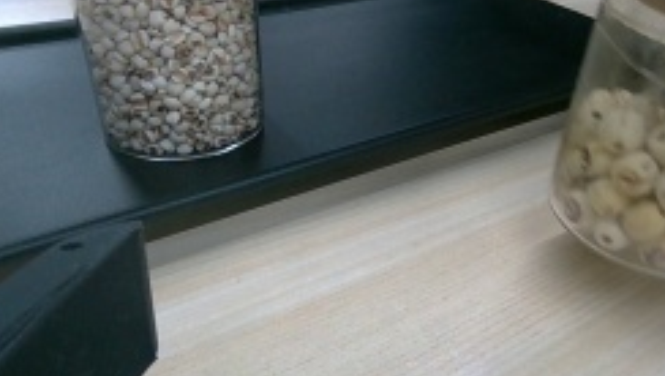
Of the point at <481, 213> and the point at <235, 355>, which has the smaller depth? The point at <235, 355>.
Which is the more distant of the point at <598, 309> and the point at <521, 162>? The point at <521, 162>.
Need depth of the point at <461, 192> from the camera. 23.2 cm.
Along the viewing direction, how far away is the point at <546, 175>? 24.4 cm.
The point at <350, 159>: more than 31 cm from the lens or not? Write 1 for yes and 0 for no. 0
